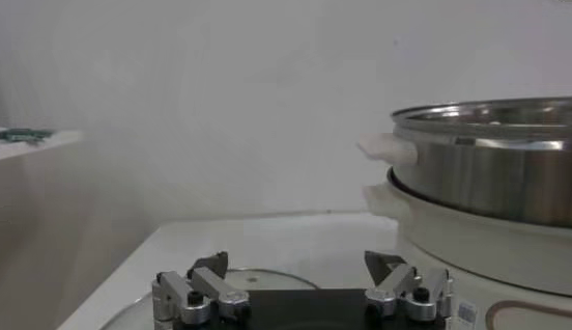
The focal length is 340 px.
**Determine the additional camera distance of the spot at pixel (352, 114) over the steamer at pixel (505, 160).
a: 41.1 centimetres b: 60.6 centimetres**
a

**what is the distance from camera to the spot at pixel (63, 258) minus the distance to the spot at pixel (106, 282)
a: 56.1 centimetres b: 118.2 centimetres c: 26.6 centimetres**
c

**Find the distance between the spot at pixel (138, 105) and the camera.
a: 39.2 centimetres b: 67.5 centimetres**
b

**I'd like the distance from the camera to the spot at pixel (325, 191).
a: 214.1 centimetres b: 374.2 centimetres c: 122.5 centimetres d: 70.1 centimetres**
d

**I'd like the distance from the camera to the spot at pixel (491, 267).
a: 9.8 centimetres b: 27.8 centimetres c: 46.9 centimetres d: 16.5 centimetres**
b

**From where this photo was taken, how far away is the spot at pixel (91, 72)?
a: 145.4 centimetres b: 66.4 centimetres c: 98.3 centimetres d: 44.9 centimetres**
b

